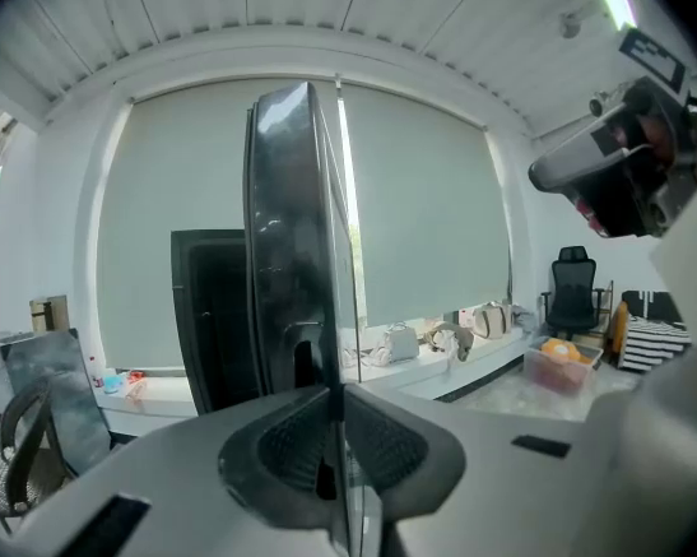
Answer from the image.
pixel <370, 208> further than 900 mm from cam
Yes

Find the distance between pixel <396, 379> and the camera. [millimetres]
1043 mm, roughly.

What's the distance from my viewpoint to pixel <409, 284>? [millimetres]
About 1339 mm.

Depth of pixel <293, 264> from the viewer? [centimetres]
Maybe 10.6 cm.

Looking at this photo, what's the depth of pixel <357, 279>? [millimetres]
Depth: 1210 mm.

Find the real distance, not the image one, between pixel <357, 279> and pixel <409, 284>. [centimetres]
About 40.0 cm, straight-line.

